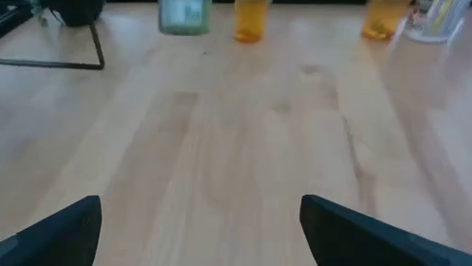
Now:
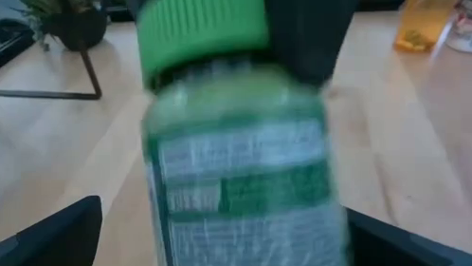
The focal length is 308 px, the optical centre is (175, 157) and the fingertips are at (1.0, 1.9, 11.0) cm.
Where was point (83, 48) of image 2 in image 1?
[91, 21]
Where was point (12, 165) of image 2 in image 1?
[14, 132]
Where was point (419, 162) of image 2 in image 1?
[376, 123]
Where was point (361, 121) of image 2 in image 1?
[332, 91]
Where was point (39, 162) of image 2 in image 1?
[42, 128]
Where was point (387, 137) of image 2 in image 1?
[352, 104]
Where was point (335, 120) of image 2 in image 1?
[310, 90]
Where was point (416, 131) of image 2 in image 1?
[375, 101]
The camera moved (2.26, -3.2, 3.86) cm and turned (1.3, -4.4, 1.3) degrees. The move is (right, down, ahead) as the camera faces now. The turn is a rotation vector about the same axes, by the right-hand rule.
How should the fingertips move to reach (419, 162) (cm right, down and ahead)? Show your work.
In image 1: (376, 123)
Lens distortion: small
Corrected for the turn = (376, 123) rotated by (-1.3, 4.4, -1.3) degrees = (410, 123)
Disparity in y = 123 - 162 = -39 px
Pixels from centre = 123 - 157 = -34 px
Depth = (focal length * move down - pixels from centre * move ahead) / disparity = (308 * (-3.2) - (-34) * 3.86) / (-39) = (-985.6 - (-131.24)) / (-39) = -854.36 / (-39) = 21.9 cm
Right of the camera ~ 17.6 cm
Down from the camera ~ 0.4 cm
From the fingertips = (right, down, depth) - fingertips = (17.6, 0.4, 21.9) - (1.0, 1.9, 11.0) = (16.6, -1.5, 10.9) cm
Between the fingers? no
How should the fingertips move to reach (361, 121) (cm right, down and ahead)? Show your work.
In image 1: (332, 91)
Lens distortion: small
Corrected for the turn = (332, 91) rotated by (-1.3, 4.4, -1.3) degrees = (361, 92)
Disparity in y = 92 - 121 = -29 px
Pixels from centre = 92 - 157 = -65 px
Depth = (focal length * move down - pixels from centre * move ahead) / disparity = (308 * (-3.2) - (-65) * 3.86) / (-29) = (-985.6 - (-250.9)) / (-29) = -734.7 / (-29) = 25.3 cm
Right of the camera ~ 15.5 cm
Down from the camera ~ -3.0 cm
From the fingertips = (right, down, depth) - fingertips = (15.5, -3.0, 25.3) - (1.0, 1.9, 11.0) = (14.5, -4.9, 14.3) cm
Between the fingers? no
